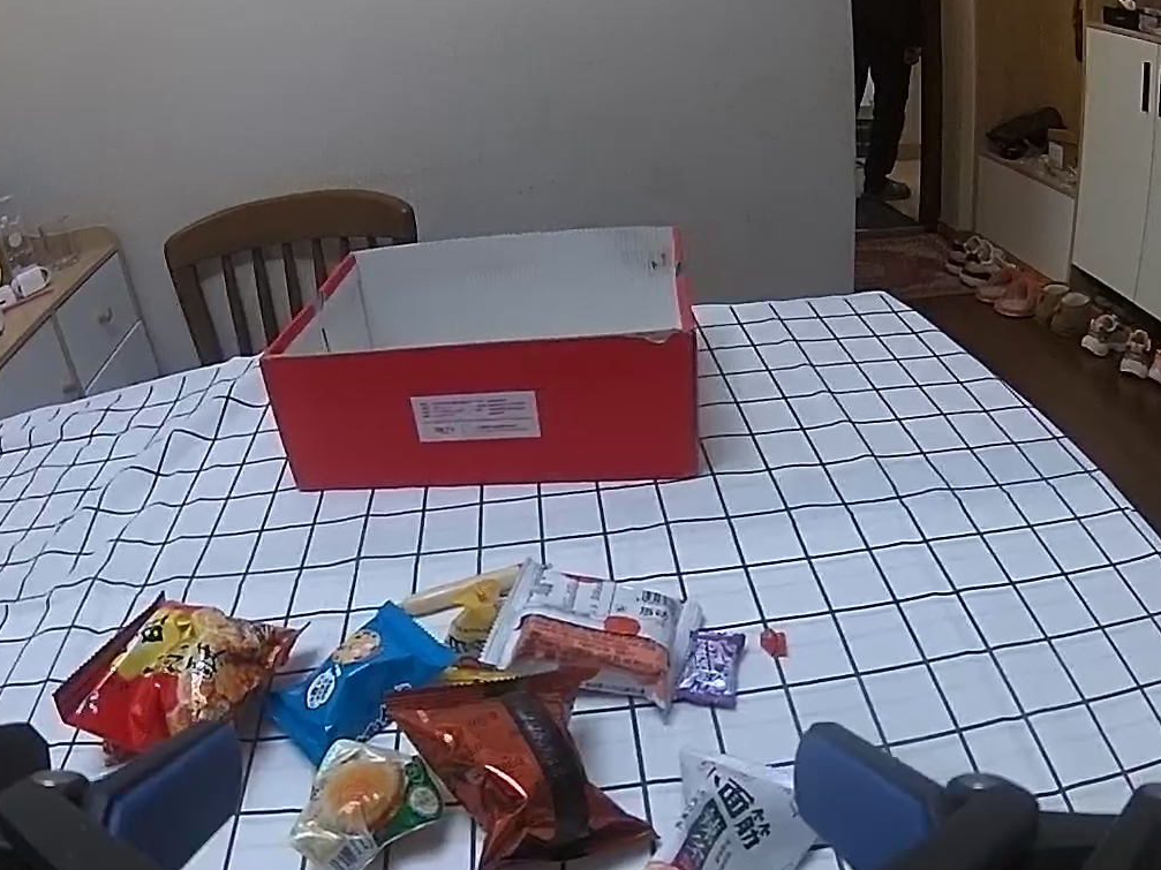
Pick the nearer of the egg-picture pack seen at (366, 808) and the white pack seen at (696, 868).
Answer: The white pack.
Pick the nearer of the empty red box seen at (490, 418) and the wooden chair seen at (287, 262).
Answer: The empty red box.
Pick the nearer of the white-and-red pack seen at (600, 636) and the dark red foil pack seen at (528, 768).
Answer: The dark red foil pack.
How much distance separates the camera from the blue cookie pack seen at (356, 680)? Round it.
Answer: 41 centimetres.
